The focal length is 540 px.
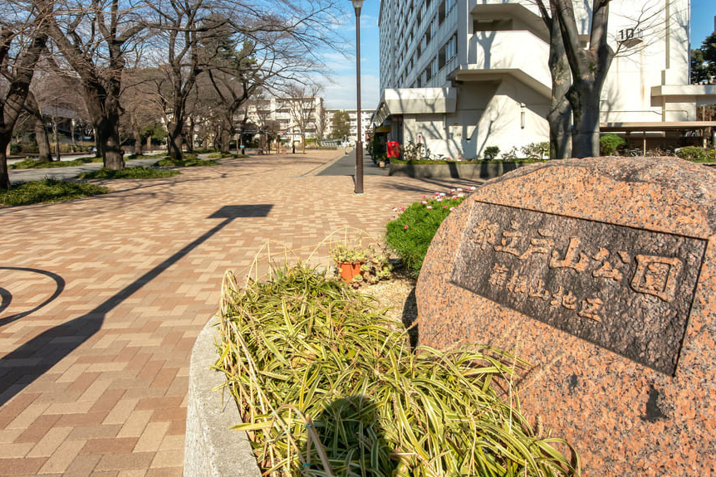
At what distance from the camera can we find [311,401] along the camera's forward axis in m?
2.23

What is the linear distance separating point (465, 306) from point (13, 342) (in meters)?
3.96

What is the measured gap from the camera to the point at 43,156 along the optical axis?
35743 millimetres

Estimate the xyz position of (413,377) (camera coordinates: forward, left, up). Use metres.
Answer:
(2.32, -0.24, -0.60)

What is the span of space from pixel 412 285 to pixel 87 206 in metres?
10.8

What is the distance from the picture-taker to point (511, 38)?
79.3 feet

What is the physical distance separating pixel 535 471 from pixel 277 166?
31.4m

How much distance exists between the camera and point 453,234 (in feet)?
10.5

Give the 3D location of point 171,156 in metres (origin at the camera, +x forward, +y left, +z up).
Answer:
(34.27, 11.76, 5.19)

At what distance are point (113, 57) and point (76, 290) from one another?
14.8m

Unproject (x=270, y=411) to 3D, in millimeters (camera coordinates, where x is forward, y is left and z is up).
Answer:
(2248, 363, -714)

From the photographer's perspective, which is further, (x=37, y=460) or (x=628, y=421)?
(x=37, y=460)

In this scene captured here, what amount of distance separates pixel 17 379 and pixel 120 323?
3.79 ft

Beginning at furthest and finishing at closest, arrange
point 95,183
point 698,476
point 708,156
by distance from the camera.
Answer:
1. point 708,156
2. point 95,183
3. point 698,476

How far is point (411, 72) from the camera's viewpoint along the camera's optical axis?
48.7 m

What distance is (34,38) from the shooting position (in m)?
13.7

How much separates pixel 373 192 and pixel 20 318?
478 inches

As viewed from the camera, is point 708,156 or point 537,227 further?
point 708,156

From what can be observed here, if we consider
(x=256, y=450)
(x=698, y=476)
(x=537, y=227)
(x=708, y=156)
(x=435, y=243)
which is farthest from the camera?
(x=708, y=156)

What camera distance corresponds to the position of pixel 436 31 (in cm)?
3441

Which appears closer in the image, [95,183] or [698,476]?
[698,476]

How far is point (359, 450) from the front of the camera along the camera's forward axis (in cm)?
202

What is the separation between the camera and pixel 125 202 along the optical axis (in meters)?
14.0
